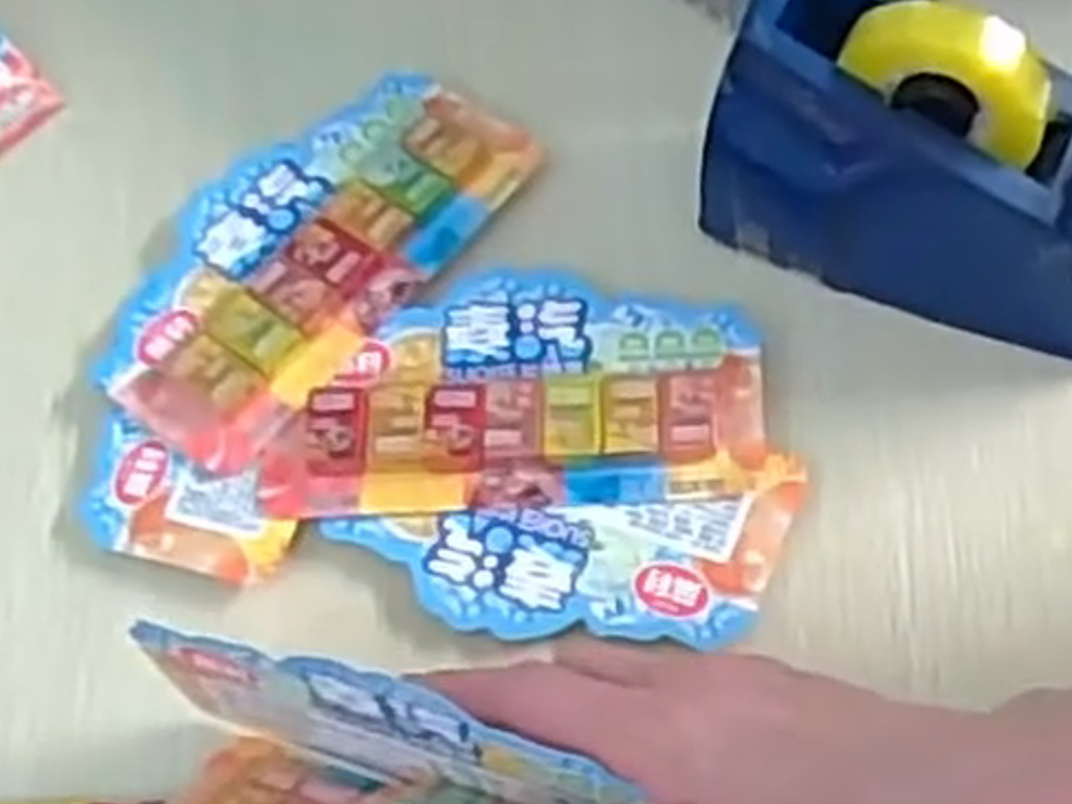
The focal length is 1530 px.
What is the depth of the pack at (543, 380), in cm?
45.5
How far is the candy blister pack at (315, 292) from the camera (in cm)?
47.0
